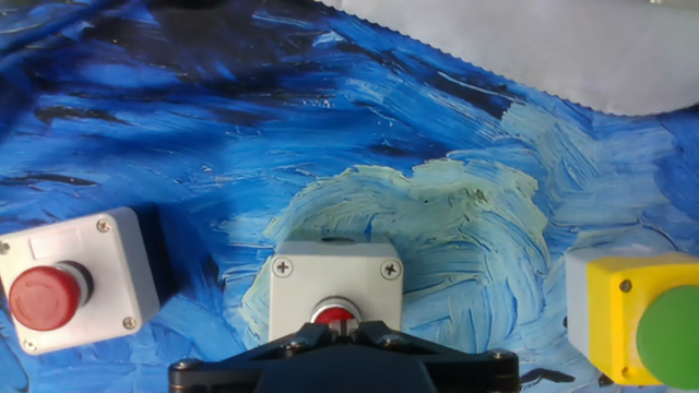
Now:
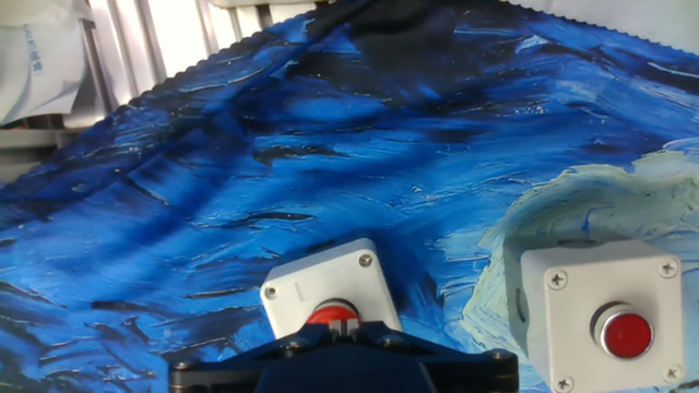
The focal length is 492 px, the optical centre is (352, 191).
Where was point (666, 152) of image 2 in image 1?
[448, 161]
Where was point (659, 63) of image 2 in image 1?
[448, 74]
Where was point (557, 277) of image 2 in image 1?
[283, 265]
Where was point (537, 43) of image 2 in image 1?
[334, 39]
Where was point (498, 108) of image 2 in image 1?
[286, 97]
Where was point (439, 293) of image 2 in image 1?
[221, 277]
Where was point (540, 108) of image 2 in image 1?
[327, 102]
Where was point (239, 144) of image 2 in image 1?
[25, 100]
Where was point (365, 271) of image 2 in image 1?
[102, 236]
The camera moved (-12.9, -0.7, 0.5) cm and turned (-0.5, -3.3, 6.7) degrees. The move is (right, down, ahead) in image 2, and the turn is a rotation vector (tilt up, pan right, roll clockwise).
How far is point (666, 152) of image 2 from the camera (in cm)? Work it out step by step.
In image 1: (448, 161)
Lens distortion: small
With the camera's turn undone = (448, 161) rotated by (0.5, 3.3, -6.7) degrees = (473, 143)
Shift in x = 473 − 666 = -193 px
Pixels from centre = 473 − 352 = 121 px
Depth = (focal length × move right − pixels from centre × move ahead) ÷ shift = (492 × (-12.9) − 121 × 0.5) ÷ (-193) = (-6346.8 − 60.5) ÷ (-193) = -6407.3 ÷ (-193) = 33.2 cm
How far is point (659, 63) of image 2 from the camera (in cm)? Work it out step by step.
In image 1: (448, 74)
Lens distortion: small
With the camera's turn undone = (448, 74) rotated by (0.5, 3.3, -6.7) degrees = (463, 56)
Shift in x = 463 − 659 = -196 px
Pixels from centre = 463 − 352 = 111 px
Depth = (focal length × move right − pixels from centre × move ahead) ÷ shift = (492 × (-12.9) − 111 × 0.5) ÷ (-196) = (-6346.8 − 55.5) ÷ (-196) = -6402.3 ÷ (-196) = 32.7 cm
